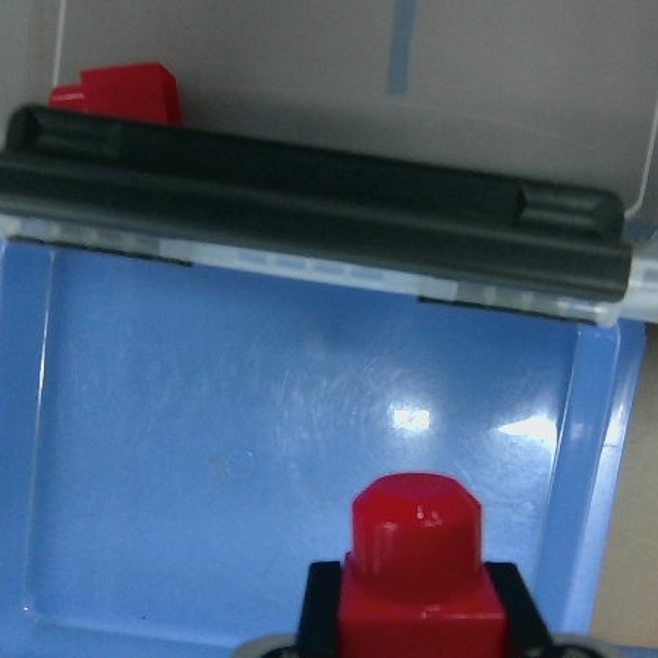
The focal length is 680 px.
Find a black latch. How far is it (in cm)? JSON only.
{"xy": [290, 205], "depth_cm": 18.6}
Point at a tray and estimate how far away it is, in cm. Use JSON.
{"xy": [261, 425], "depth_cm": 36.8}
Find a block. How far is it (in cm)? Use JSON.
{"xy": [415, 579], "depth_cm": 13.0}
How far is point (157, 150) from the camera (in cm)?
18.9
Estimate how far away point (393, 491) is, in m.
0.138
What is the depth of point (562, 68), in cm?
34.5
